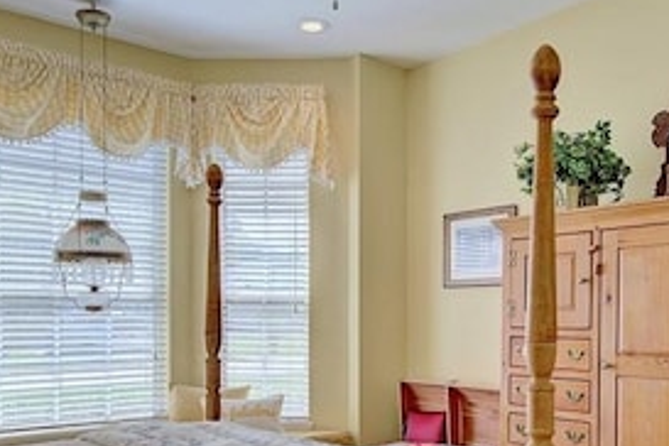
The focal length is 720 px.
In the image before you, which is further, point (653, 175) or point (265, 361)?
point (265, 361)

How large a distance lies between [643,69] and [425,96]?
1.48 meters

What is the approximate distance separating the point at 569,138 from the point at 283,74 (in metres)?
1.98

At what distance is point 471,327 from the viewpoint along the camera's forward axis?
13.1 ft

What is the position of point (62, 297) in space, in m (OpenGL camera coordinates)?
(-1.47, -0.43, -4.07)

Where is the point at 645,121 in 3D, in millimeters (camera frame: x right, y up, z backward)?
(1445, 462, -3284)

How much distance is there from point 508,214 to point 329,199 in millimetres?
1137

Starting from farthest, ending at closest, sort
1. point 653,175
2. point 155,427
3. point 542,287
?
1. point 653,175
2. point 155,427
3. point 542,287

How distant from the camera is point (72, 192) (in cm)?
419

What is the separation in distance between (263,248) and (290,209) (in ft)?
0.95

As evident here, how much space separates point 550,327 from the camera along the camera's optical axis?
5.67 feet

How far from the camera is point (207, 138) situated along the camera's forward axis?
14.7 ft

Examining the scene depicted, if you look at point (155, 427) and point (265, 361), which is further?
point (265, 361)

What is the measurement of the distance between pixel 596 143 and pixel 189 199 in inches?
96.6

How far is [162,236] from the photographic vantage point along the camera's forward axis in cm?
441

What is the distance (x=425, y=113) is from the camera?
451cm

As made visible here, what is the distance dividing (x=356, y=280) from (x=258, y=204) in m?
0.76

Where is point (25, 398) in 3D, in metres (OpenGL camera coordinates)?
(-1.62, -0.94, -3.87)

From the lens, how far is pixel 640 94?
3.32 metres

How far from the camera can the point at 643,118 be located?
130 inches

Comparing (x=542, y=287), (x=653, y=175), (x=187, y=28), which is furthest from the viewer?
(x=187, y=28)

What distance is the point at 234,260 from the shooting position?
447 cm
